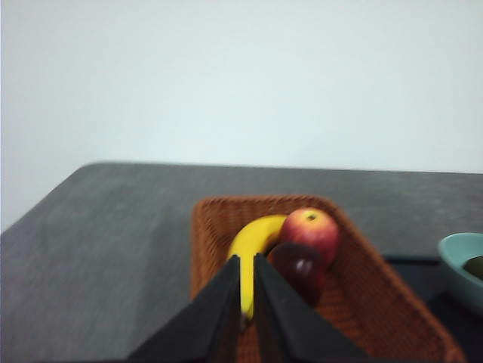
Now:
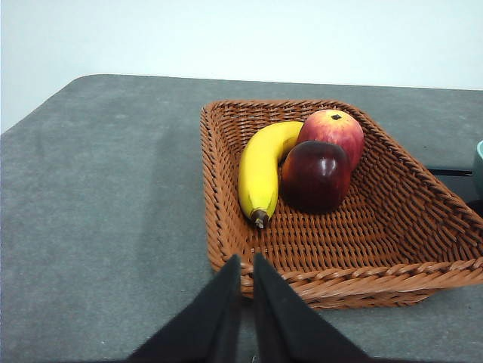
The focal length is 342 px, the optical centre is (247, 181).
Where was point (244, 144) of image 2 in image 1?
[232, 236]
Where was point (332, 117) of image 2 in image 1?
[308, 218]
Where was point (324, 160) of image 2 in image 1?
[300, 263]
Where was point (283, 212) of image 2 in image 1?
hidden
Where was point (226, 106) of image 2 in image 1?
[215, 202]
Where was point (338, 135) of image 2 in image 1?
[313, 235]
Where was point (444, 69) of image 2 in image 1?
[418, 155]
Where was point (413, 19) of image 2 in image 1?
[385, 114]
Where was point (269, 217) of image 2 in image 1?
[250, 318]
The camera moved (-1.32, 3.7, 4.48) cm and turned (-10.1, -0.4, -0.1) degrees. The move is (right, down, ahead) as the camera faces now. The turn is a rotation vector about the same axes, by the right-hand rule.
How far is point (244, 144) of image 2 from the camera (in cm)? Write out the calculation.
In image 1: (232, 236)
Lens distortion: small
Without the rotation = (232, 236) rotated by (10.1, 0.4, 0.1) degrees = (235, 175)
Shift in y = 175 - 144 = 31 px
Pixels from centre = 175 - 181 = -6 px
Depth = (focal length × move down - pixels from centre × move ahead) / shift = (342 × 3.7 - (-6) × 4.48) / 31 = (1265.4 - (-26.88)) / 31 = 1292.28 / 31 = 41.7 cm
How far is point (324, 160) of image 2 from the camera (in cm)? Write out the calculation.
In image 1: (300, 263)
Lens distortion: small
Without the rotation = (300, 263) rotated by (10.1, 0.4, 0.1) degrees = (301, 201)
Shift in y = 201 - 160 = 41 px
Pixels from centre = 201 - 181 = 20 px
Depth = (focal length × move down - pixels from centre × move ahead) / shift = (342 × 3.7 - 20 × 4.48) / 41 = (1265.4 - 89.6) / 41 = 1175.8 / 41 = 28.7 cm
